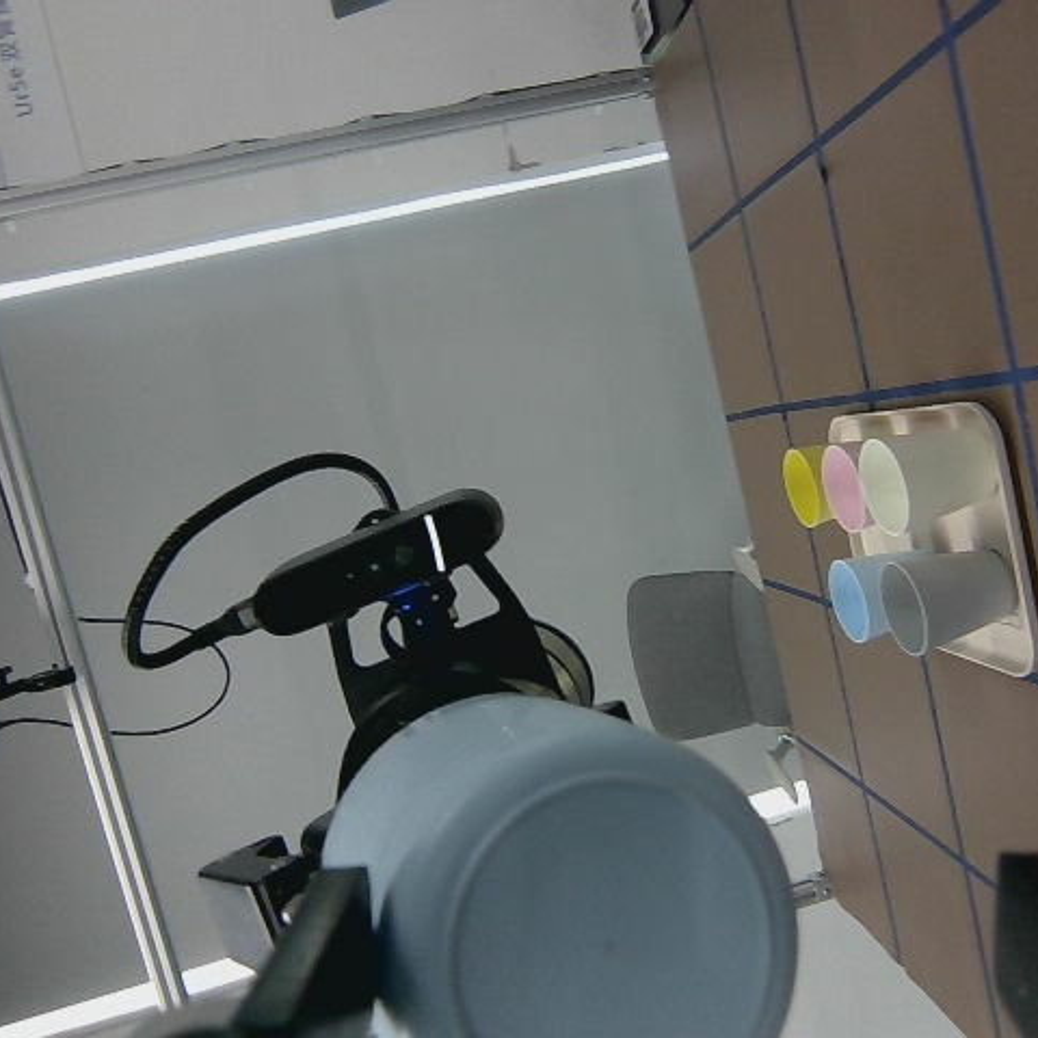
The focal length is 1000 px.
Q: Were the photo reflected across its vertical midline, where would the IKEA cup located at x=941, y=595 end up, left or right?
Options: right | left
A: left
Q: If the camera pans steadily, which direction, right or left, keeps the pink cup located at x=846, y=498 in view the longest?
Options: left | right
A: right
